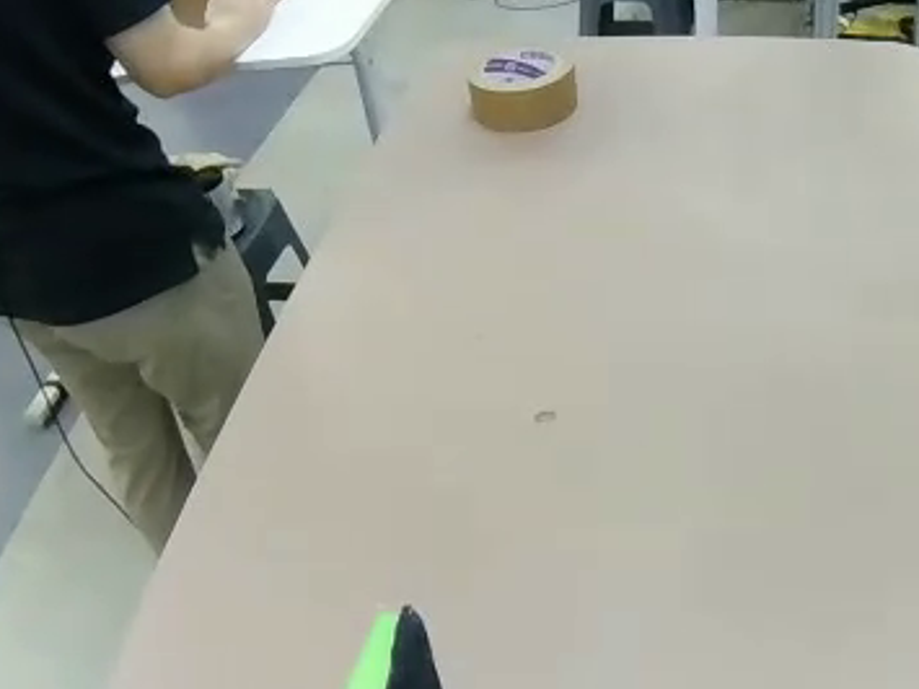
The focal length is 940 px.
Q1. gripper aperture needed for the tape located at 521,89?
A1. about 10.6 cm

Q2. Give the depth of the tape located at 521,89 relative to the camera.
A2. about 89.5 cm

